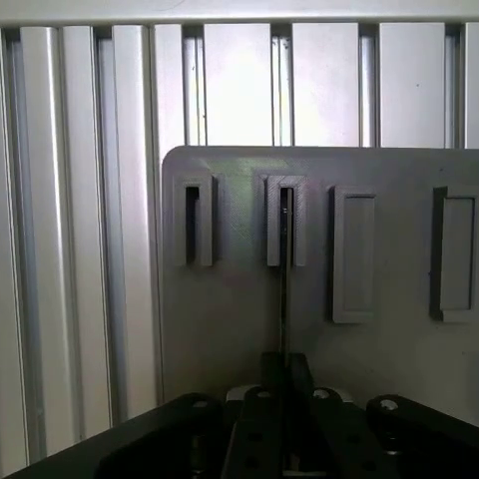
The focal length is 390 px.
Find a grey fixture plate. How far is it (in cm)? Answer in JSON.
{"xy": [372, 336], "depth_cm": 17.6}
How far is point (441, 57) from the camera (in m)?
0.178
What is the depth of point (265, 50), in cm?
17.6
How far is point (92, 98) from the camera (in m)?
0.175
